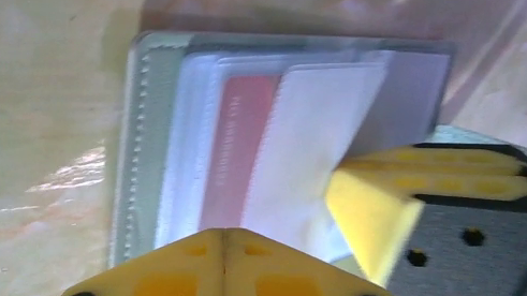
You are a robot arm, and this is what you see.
Given the gripper's current pointing direction, how far ahead of the fingertips is the red credit card (millimeters)? No need to be exact.

Approx. 32 mm

Relative to the gripper, how far over to the left or right is the red credit card (millimeters)? No need to be exact.

Right by 3 mm

